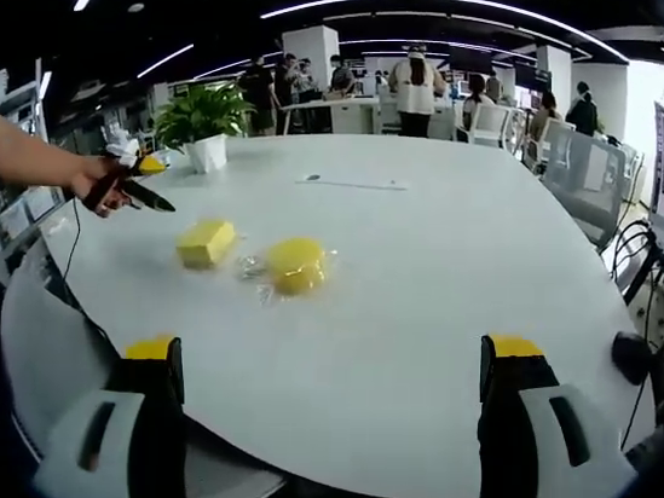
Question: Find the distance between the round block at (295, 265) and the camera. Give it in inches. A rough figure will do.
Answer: 13 in

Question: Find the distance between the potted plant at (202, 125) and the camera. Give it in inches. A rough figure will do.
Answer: 27 in

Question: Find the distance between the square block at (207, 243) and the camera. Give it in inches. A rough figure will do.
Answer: 14 in

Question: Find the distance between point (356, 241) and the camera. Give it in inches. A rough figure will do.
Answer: 16 in

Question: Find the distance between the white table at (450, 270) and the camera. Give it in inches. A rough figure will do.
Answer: 13 in

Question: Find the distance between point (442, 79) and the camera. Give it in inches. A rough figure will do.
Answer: 80 in

